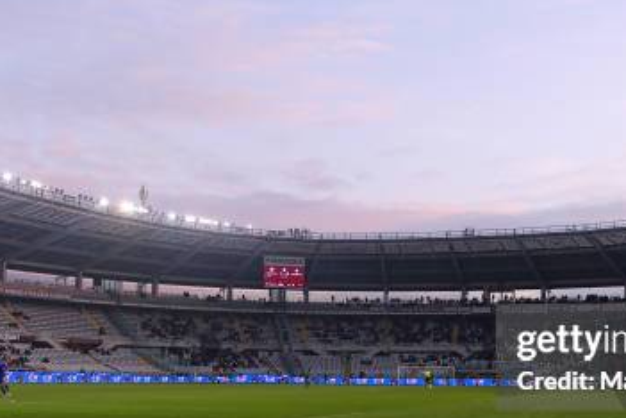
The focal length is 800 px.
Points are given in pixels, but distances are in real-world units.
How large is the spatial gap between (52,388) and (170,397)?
1545cm

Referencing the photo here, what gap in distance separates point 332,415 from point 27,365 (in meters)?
57.7

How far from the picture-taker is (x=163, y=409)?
111 feet

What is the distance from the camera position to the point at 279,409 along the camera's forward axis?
3401 centimetres

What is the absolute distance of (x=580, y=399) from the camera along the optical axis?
44.3m

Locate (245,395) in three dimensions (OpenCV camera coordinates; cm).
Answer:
(-415, 1160, 5021)

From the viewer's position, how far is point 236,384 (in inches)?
3148

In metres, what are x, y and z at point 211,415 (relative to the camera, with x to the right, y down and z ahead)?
(-3.76, 7.73, 30.38)

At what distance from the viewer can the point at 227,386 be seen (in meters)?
73.5

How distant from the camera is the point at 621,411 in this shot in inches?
1281

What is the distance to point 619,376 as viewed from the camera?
63.3 meters

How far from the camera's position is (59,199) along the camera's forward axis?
83007mm

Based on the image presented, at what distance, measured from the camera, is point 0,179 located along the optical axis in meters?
77.5

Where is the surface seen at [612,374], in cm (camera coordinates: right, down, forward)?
(2694, 1485, 6945)

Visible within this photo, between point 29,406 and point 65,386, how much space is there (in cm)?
3030
